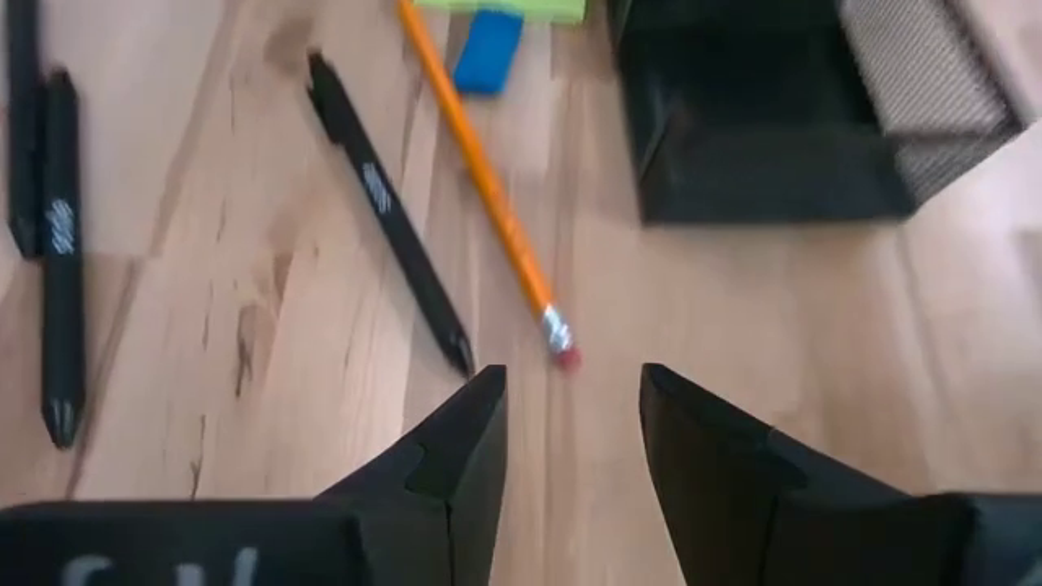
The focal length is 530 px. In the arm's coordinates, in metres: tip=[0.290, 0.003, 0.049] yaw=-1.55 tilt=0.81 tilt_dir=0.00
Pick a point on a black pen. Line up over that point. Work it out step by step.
Black pen: pixel (62, 253)
Spot straight below the gripper: (558, 440)
Error right in the picture ~ -0.158 m
Error up in the picture ~ 0.052 m
Picture right, in the arm's axes = (cos(yaw), sin(yaw)) = (cos(-1.55), sin(-1.55)) = (0.021, -1.000)
Picture up, in the arm's axes = (-sin(yaw), cos(yaw)) = (1.000, 0.021)
Move = error right * picture right + error up * picture up = -0.158 * (0.021, -1.000) + 0.052 * (1.000, 0.021) = (0.049, 0.159) m
New position = tip + move = (0.290, 0.003) + (0.049, 0.159) = (0.339, 0.162) m
Length of the move = sqrt(0.049**2 + 0.159**2) = 0.166 m
Lined up already (within 0.02 m)? 0.166 >= 0.02, so no
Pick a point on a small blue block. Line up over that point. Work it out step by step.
Small blue block: pixel (482, 67)
Spot straight below the gripper: (558, 440)
Error right in the picture ~ -0.029 m
Error up in the picture ~ 0.142 m
Picture right, in the arm's axes = (cos(yaw), sin(yaw)) = (cos(-1.55), sin(-1.55)) = (0.021, -1.000)
Picture up, in the arm's axes = (-sin(yaw), cos(yaw)) = (1.000, 0.021)
Move = error right * picture right + error up * picture up = -0.029 * (0.021, -1.000) + 0.142 * (1.000, 0.021) = (0.141, 0.032) m
New position = tip + move = (0.290, 0.003) + (0.141, 0.032) = (0.431, 0.035) m
Length of the move = sqrt(0.141**2 + 0.032**2) = 0.145 m
Lined up already (within 0.02 m)? 0.145 >= 0.02, so no
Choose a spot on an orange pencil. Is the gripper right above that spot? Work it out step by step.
Orange pencil: pixel (482, 173)
Spot straight below the gripper: (558, 440)
Error right in the picture ~ -0.027 m
Error up in the picture ~ 0.093 m
Picture right, in the arm's axes = (cos(yaw), sin(yaw)) = (cos(-1.55), sin(-1.55)) = (0.021, -1.000)
Picture up, in the arm's axes = (-sin(yaw), cos(yaw)) = (1.000, 0.021)
Move = error right * picture right + error up * picture up = -0.027 * (0.021, -1.000) + 0.093 * (1.000, 0.021) = (0.092, 0.029) m
New position = tip + move = (0.290, 0.003) + (0.092, 0.029) = (0.382, 0.032) m
Length of the move = sqrt(0.092**2 + 0.029**2) = 0.096 m
Lined up (within 0.02 m)? 0.096 >= 0.02, so no
